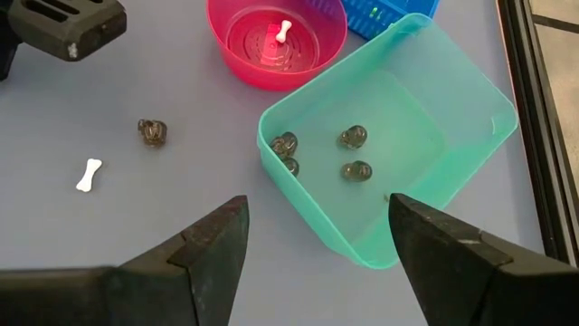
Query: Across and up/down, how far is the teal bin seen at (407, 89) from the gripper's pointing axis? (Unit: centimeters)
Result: 11.0 centimeters to the right, then 2.1 centimeters up
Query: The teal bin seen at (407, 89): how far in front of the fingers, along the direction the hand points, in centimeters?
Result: 20.9 centimeters
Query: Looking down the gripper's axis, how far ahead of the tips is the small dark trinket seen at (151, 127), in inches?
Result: 5.0 inches
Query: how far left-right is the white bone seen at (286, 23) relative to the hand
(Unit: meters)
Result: 0.013 meters to the left
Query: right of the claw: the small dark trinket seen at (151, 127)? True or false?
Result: false
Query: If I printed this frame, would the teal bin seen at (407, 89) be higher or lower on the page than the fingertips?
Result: higher
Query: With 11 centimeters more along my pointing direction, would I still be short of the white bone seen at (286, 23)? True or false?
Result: true
